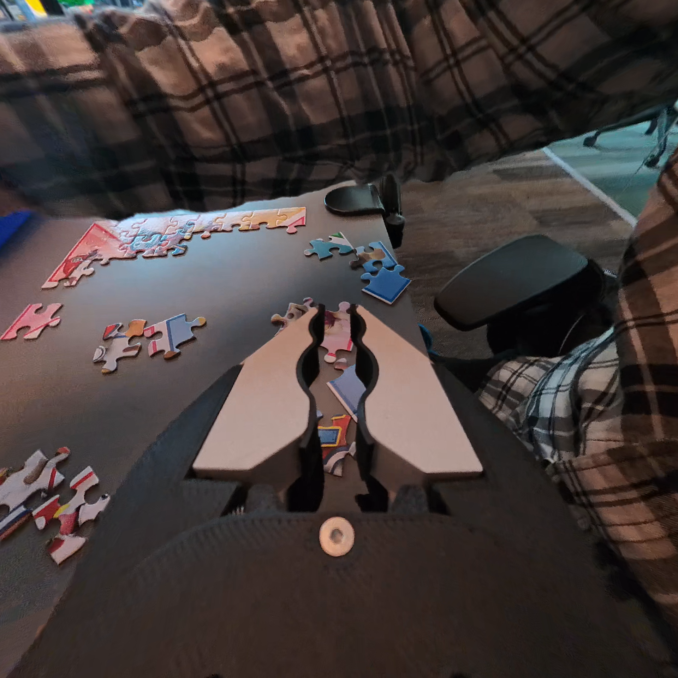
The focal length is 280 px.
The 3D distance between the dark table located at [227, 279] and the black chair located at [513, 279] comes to thirty-six centimetres.
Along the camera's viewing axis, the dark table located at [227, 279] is twenty-eight centimetres out.
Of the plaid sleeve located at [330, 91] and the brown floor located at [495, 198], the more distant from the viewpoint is the brown floor.
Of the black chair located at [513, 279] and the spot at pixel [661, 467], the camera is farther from the black chair located at [513, 279].
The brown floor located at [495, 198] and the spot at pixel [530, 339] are one hundred fifty-four centimetres apart.
